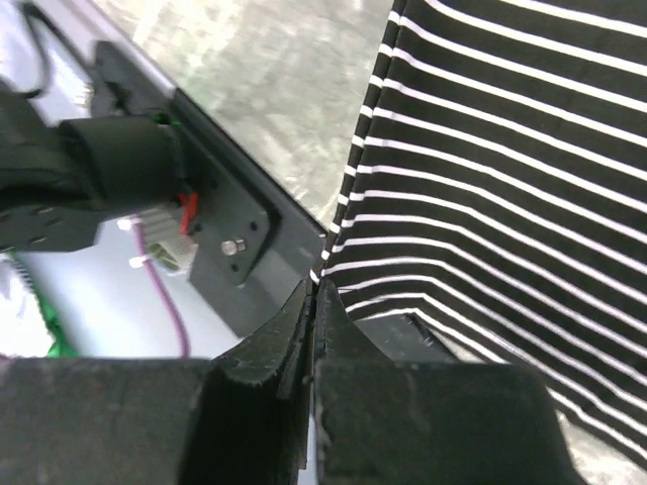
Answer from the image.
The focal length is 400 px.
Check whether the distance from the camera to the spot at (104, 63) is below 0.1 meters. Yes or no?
No
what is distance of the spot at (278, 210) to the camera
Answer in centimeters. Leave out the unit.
24.0
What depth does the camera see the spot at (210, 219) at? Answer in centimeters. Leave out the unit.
26.8
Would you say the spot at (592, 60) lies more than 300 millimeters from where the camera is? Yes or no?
No
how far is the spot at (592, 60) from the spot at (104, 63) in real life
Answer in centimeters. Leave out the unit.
30.6
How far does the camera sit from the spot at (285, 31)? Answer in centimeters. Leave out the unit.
20.0
